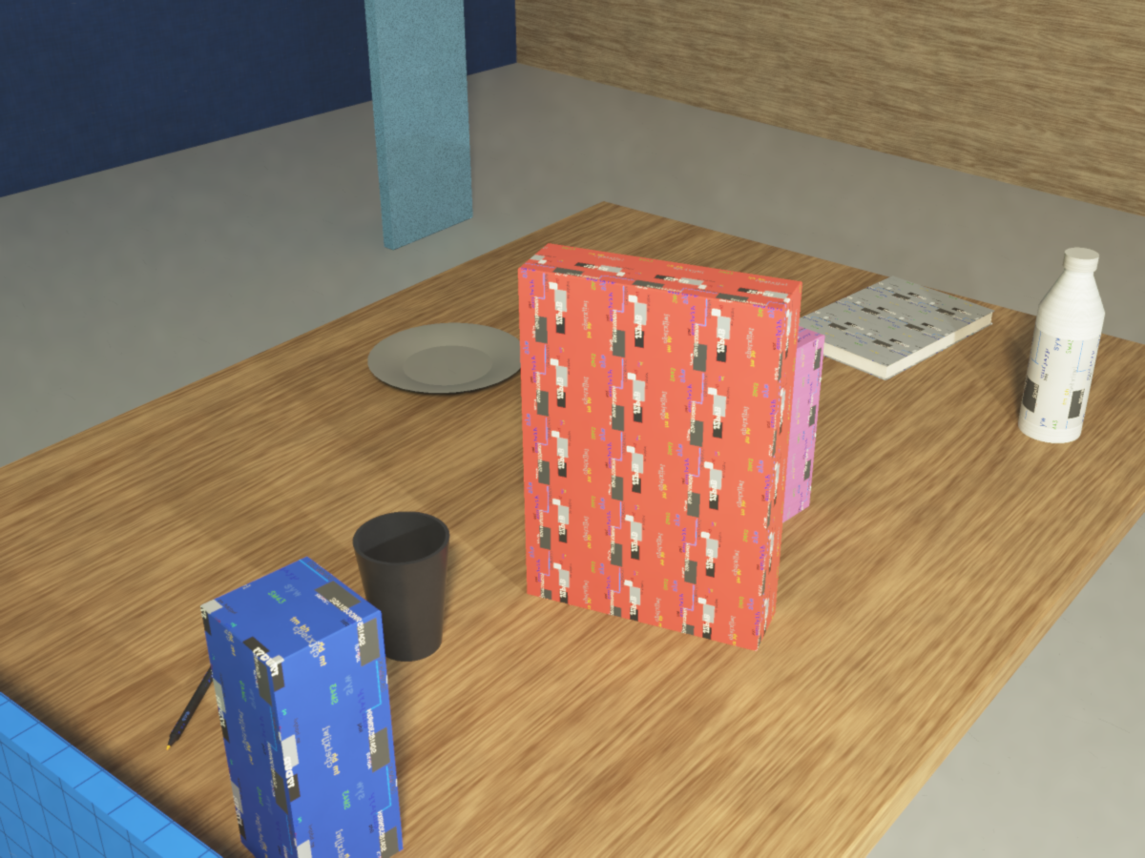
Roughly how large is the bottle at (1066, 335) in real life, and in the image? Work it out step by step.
True span ~ 19.1 cm
Endpoints: (1046, 441), (1083, 248)
Span in pixels = sqrt((1083 - 1046)**2 + (441 - 248)**2) = 197 px
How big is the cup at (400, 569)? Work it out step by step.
True span ~ 11.4 cm
Endpoints: (400, 511), (400, 661)
Span in pixels = 661 - 511 = 150 px
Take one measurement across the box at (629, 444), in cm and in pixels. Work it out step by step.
True span ~ 20.0 cm
Endpoints: (523, 436), (787, 458)
Span in pixels = sqrt((787 - 523)**2 + (458 - 436)**2) = 265 px
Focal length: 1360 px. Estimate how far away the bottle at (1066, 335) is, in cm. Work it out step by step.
Depth = focal length * true span / span in pixels = 1360 * 19.1 / 197 = 131.9 cm
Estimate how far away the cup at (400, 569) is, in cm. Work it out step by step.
Depth = focal length * true span / span in pixels = 1360 * 11.4 / 150 = 103.4 cm
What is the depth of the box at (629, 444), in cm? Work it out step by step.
Depth = focal length * true span / span in pixels = 1360 * 20.0 / 265 = 102.6 cm
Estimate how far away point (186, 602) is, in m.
1.107
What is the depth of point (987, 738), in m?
1.952
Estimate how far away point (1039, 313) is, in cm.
128.8
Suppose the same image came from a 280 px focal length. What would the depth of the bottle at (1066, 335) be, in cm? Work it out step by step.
Depth = focal length * true span / span in pixels = 280 * 19.1 / 197 = 27.1 cm
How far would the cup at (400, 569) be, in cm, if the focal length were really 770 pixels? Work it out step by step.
Depth = focal length * true span / span in pixels = 770 * 11.4 / 150 = 58.5 cm
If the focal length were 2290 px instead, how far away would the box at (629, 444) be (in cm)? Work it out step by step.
Depth = focal length * true span / span in pixels = 2290 * 20.0 / 265 = 172.8 cm
